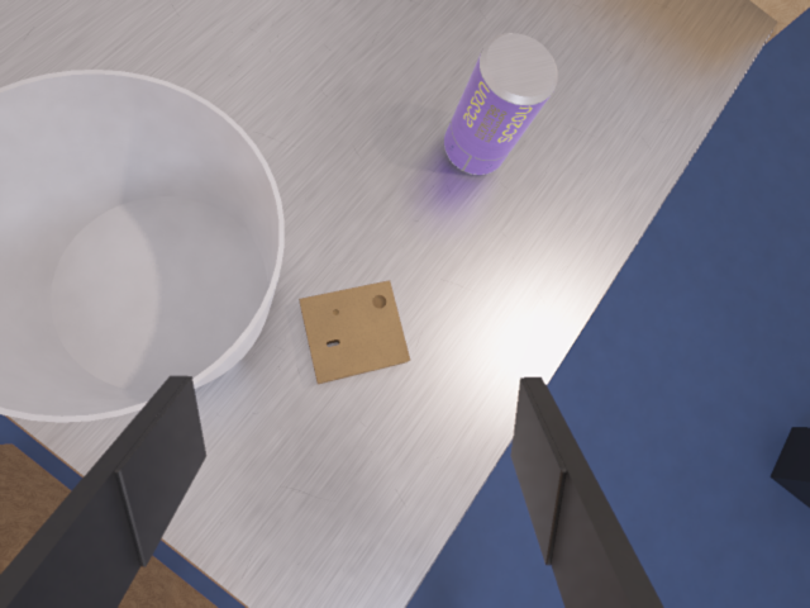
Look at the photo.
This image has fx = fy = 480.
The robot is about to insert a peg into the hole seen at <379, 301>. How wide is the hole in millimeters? Approx. 13 millimetres
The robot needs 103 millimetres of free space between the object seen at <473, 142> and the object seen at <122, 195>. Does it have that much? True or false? True
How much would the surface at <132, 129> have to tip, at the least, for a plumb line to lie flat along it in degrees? Approx. 9°
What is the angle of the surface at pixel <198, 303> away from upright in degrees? Approx. 90°
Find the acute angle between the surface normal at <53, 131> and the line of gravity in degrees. Approx. 82°
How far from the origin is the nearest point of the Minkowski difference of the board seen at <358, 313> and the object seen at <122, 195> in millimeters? Approx. 22 millimetres
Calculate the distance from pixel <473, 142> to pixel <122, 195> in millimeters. Approx. 308 millimetres
